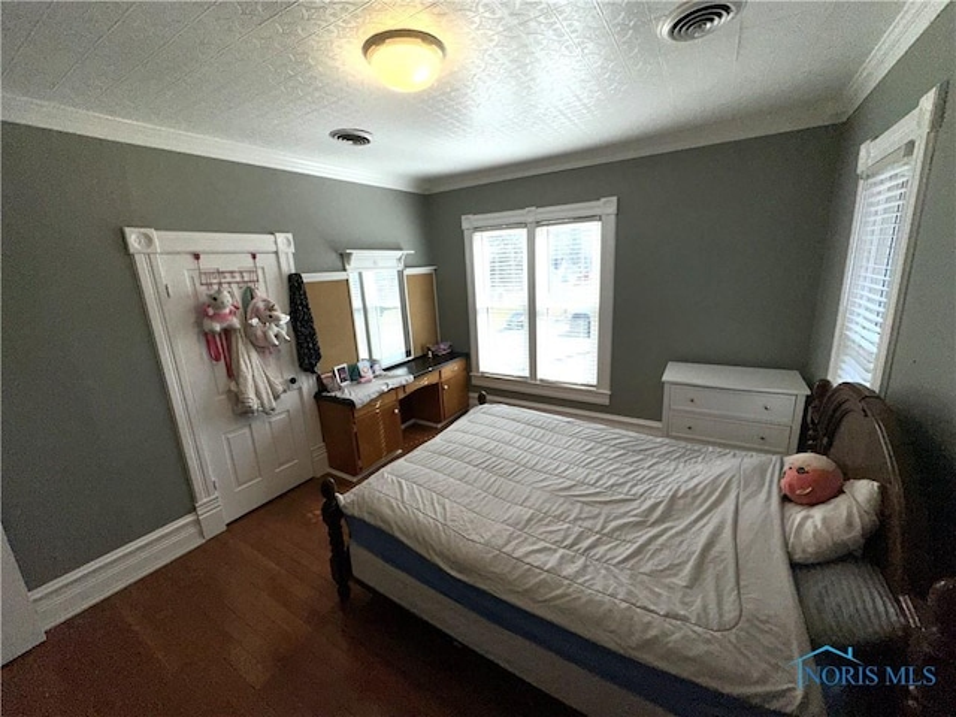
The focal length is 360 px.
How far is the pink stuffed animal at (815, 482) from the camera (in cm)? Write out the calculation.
Endpoints: (779, 481), (844, 481)
Real size ≈ 24.4 cm
Size in the image = 844 − 779 = 65 px
Depth = focal length × real size / size in the image = 360 × 24.4 / 65 = 135.1 cm
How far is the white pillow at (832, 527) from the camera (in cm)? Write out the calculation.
Endpoints: (783, 522), (880, 522)
Real size ≈ 31.1 cm
Size in the image = 880 − 783 = 97 px
Depth = focal length × real size / size in the image = 360 × 31.1 / 97 = 115.4 cm
